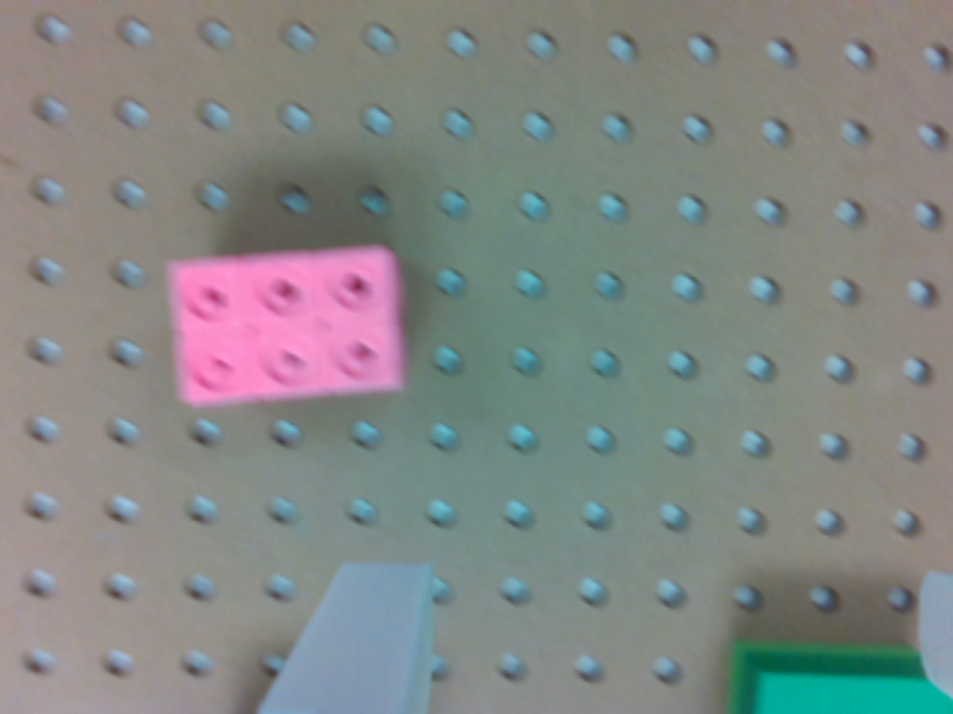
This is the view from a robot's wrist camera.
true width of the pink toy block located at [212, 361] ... 1.9 centimeters
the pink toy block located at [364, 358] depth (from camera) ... 25.6 centimeters
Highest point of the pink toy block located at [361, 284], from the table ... 4.0 centimeters
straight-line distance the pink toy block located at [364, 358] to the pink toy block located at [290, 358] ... 2.1 centimeters
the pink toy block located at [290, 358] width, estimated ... 1.9 centimeters
